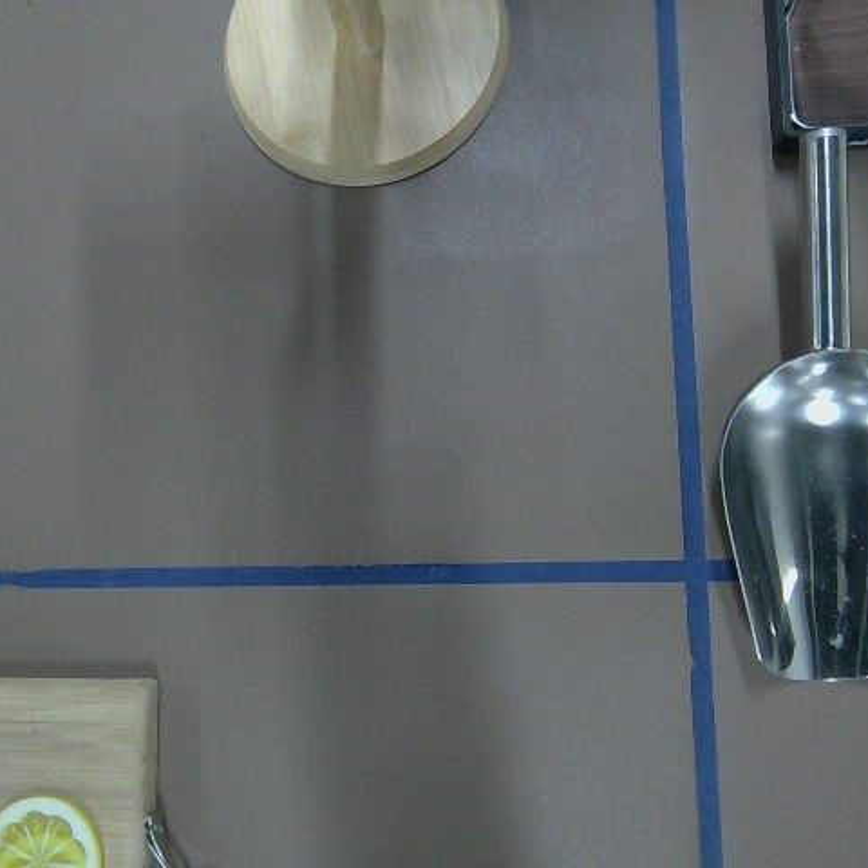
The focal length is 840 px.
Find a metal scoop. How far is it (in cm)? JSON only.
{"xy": [843, 443], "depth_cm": 34.9}
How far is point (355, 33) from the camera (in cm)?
41.3
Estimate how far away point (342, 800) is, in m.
0.40
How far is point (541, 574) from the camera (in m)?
0.40
